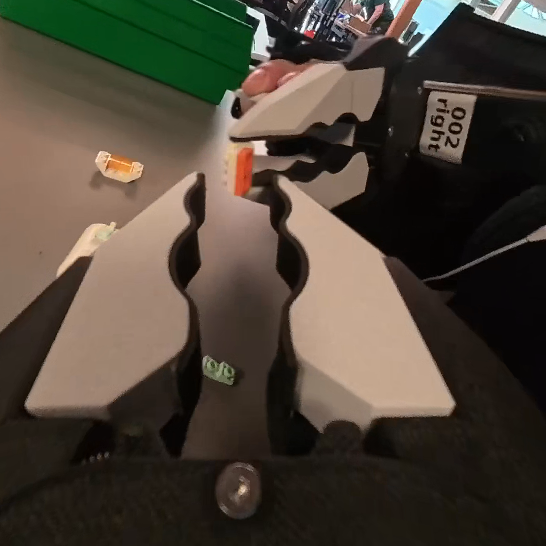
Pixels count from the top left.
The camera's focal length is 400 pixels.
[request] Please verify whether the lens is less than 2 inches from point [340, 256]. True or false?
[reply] False.
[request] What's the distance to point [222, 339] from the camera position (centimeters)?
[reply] Approximately 21.5 centimeters.
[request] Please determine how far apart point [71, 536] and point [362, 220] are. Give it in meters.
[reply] Approximately 0.302 meters.
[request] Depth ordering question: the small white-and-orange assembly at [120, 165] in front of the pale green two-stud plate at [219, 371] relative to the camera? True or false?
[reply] False.
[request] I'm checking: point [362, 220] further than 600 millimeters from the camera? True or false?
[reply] False.
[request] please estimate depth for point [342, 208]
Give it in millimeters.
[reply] Approximately 213 millimeters.
